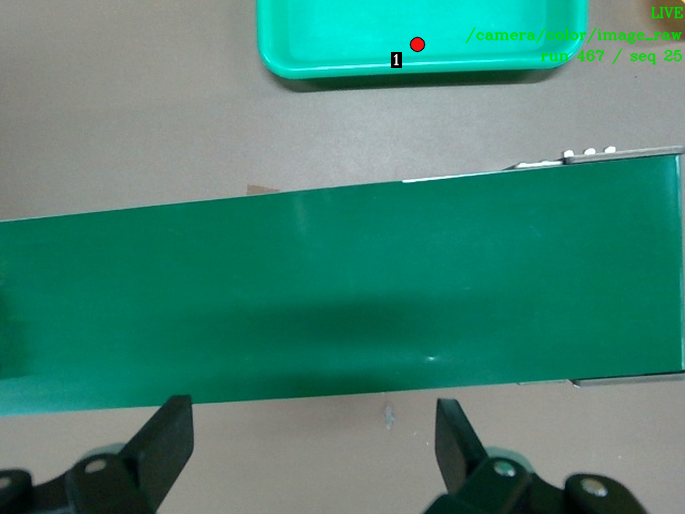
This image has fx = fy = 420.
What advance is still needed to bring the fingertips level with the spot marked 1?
Around 204mm forward.
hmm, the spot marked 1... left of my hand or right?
right
